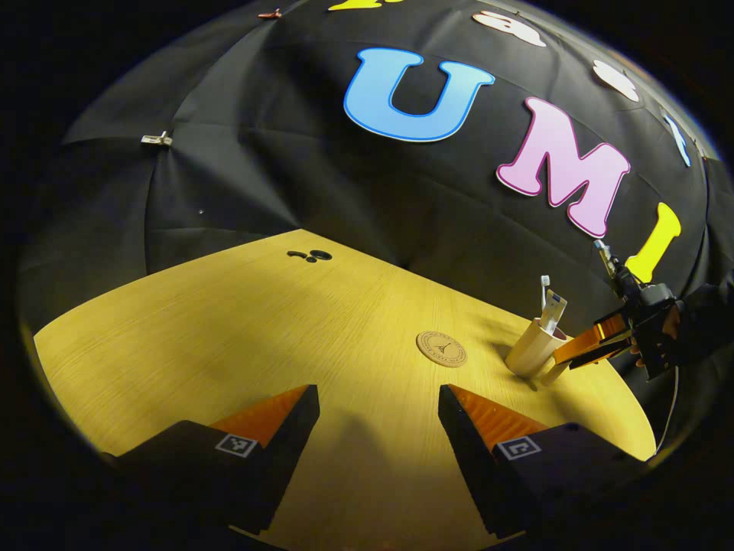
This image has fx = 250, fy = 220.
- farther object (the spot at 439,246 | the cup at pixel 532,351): spot at 439,246
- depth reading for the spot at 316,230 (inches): 25.8
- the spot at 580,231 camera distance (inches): 17.1
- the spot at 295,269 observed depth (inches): 17.4
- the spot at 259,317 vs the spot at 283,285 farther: spot at 283,285
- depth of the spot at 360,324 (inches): 13.6
